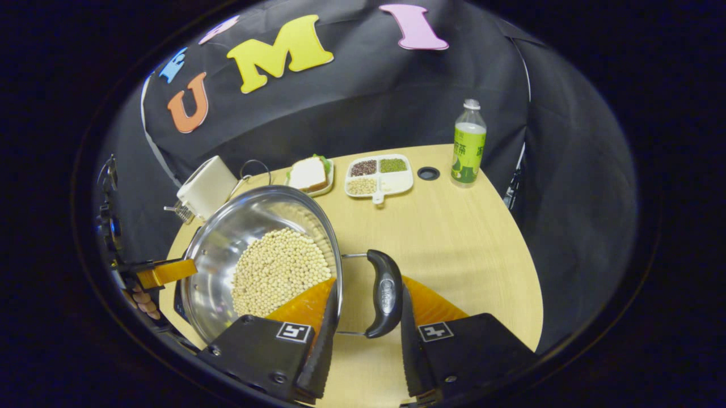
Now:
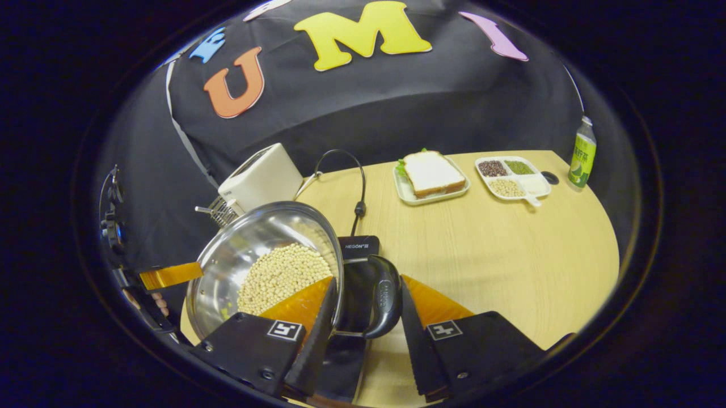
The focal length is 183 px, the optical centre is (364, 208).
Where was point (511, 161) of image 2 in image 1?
[390, 159]
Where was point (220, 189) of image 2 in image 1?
[178, 193]
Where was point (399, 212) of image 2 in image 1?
hidden
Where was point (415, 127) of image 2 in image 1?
[318, 133]
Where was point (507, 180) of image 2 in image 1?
[369, 178]
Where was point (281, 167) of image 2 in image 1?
[217, 175]
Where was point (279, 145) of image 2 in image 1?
[217, 157]
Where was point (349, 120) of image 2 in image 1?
[267, 133]
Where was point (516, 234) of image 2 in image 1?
[350, 227]
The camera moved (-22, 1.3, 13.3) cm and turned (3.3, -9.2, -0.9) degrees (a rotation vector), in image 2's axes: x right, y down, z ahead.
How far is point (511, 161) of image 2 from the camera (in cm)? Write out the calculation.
In image 1: (390, 159)
Lens distortion: too large to triangulate
Depth by eye ≈ 32.7 cm
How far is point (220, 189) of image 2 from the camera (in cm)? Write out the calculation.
In image 1: (178, 193)
Lens distortion: too large to triangulate
Depth by eye ≈ 32.9 cm
